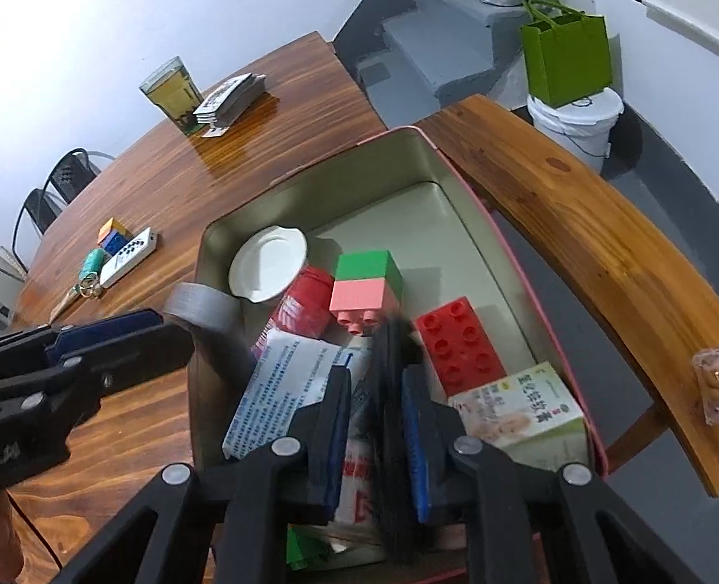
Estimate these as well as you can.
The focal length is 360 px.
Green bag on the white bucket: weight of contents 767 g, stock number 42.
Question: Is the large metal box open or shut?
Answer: It is open.

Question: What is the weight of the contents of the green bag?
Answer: The contents of the green bag weigh 767 g.

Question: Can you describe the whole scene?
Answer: An open metal box holding toy bricks, packets, a small carton and other odds and ends sits by a wooden table, with black gripper jaws reaching into it. On the table are a glass, a stack of cards, a white remote and some keys. Behind it are grey steps, a white bucket and a green bag.

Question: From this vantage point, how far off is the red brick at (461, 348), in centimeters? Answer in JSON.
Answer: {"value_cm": 17.6}

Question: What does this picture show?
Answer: Black gripper jaws are reaching into an open metal box of mixed small items beside a wooden table.

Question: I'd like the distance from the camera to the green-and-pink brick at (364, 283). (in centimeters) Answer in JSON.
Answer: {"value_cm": 20.5}

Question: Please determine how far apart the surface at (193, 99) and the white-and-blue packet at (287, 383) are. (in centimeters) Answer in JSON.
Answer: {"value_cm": 56.1}

